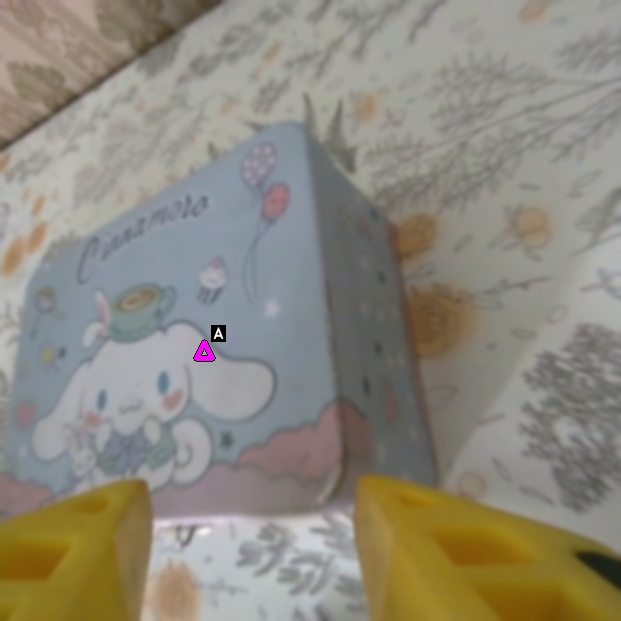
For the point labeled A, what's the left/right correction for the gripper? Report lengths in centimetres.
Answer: left: 1.4
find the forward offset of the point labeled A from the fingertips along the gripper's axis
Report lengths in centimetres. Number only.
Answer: 7.6
